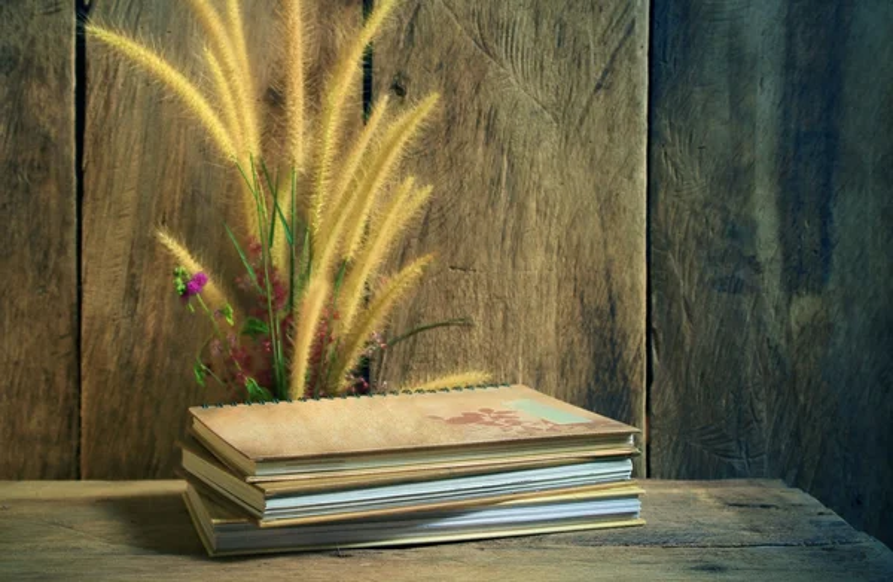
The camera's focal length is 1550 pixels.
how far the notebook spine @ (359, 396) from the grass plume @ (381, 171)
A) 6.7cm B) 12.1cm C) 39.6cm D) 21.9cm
B
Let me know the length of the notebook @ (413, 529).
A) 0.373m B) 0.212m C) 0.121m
B
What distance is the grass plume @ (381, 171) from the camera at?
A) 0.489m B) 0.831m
B
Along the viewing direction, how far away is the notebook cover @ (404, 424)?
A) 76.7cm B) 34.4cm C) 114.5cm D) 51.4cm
A
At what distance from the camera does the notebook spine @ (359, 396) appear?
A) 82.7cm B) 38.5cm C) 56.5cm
A
